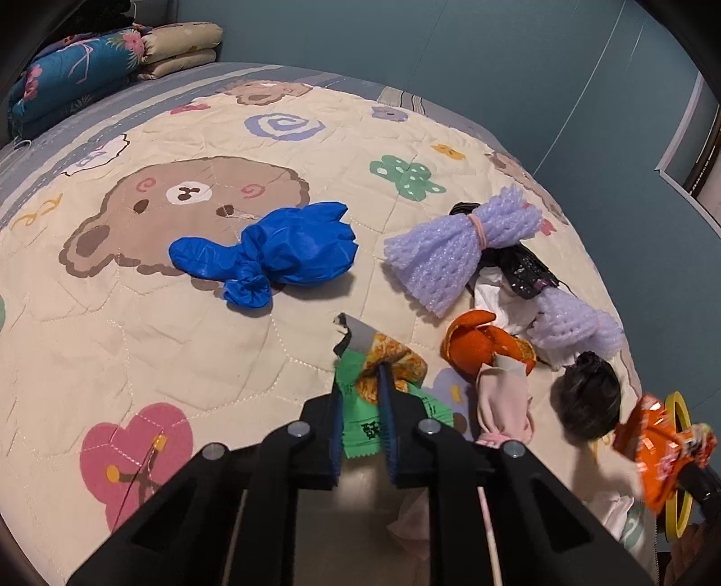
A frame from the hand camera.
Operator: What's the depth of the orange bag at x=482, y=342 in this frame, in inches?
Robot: The orange bag at x=482, y=342 is at a depth of 6in.
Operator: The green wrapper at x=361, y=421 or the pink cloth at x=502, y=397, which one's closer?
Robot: Between the pink cloth at x=502, y=397 and the green wrapper at x=361, y=421, the one that comes first in depth is the green wrapper.
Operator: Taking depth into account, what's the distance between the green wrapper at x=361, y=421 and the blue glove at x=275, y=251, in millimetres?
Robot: The distance of the green wrapper at x=361, y=421 from the blue glove at x=275, y=251 is about 105mm.
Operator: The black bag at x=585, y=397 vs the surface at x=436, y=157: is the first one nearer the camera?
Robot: Yes.
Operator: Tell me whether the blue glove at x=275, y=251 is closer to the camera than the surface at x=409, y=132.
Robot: Yes.
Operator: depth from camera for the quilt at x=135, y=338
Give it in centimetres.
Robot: The distance from the camera to the quilt at x=135, y=338 is 12cm.
